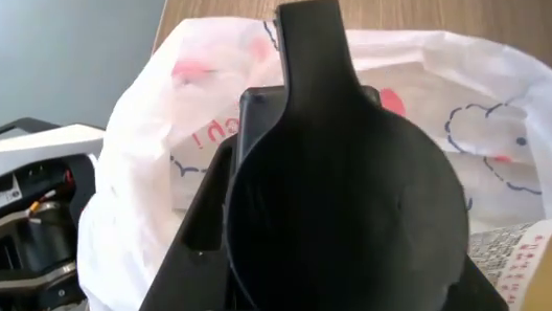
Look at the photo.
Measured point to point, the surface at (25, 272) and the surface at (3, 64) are 79.2cm apart.
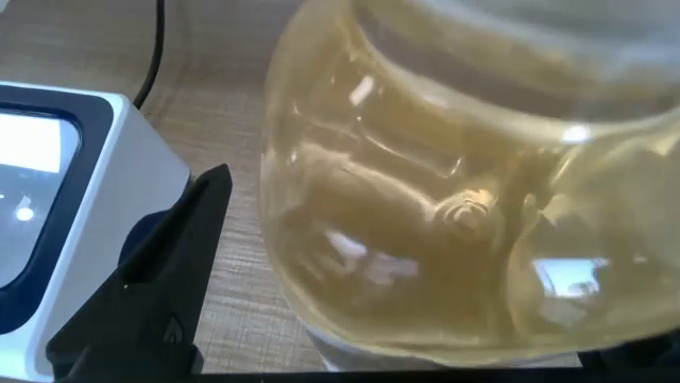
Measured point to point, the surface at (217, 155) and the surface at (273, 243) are 6.6cm apart.
